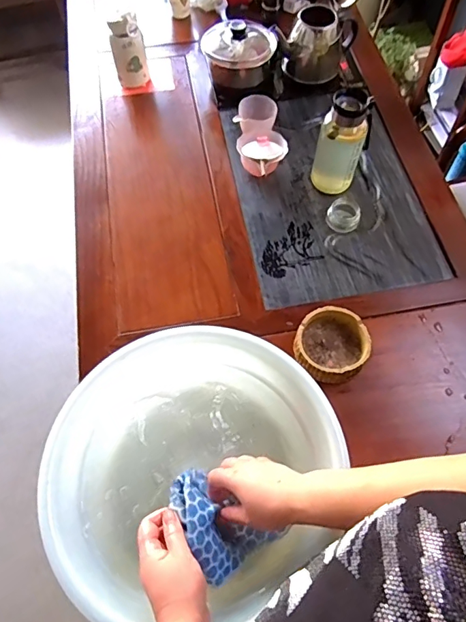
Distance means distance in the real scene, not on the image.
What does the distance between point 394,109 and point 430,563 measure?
100.4 centimetres

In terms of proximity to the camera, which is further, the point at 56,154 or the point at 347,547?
the point at 56,154

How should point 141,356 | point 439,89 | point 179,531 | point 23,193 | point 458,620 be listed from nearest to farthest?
point 458,620 → point 179,531 → point 141,356 → point 439,89 → point 23,193

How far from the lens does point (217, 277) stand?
843 millimetres

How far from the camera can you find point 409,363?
759 millimetres

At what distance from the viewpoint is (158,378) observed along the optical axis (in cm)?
63.9

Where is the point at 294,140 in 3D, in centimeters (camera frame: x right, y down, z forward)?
(13.8, -38.2, 100.8)

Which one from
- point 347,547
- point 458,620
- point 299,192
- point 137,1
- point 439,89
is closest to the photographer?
point 458,620

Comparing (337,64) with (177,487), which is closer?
(177,487)

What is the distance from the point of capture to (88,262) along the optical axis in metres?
0.85

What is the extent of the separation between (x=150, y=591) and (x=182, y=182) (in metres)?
0.74

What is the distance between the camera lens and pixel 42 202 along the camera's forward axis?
1.81 metres

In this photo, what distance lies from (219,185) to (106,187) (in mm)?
235

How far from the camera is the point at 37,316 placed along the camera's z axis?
1574 millimetres

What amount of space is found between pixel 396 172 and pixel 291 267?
0.32 metres

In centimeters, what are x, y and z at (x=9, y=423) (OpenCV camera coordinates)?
(-69.6, 35.1, 139.8)

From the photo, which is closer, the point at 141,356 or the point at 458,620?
the point at 458,620

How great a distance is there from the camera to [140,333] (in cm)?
79.5

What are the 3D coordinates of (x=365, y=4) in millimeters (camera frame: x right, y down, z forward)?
(479, -1108, 1625)

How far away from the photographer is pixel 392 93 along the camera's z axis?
105.2cm

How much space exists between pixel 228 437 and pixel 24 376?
3.536 ft

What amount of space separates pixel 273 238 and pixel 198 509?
537 millimetres

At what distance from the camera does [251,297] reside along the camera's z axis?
0.82m
